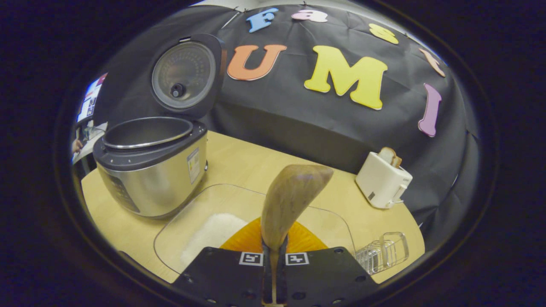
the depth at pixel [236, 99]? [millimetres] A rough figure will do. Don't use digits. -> six hundred sixty-three millimetres
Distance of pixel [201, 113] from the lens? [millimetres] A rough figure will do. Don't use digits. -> two hundred eighty-four millimetres
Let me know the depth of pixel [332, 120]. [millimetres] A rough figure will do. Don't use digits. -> five hundred thirty millimetres
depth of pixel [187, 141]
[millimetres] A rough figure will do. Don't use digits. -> one hundred ninety-eight millimetres
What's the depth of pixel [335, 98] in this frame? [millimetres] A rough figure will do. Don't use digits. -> four hundred ninety-two millimetres
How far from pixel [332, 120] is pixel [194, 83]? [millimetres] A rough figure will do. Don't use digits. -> five hundred thirty-two millimetres
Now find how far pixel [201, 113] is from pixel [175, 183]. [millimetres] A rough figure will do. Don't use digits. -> one hundred ninety-eight millimetres
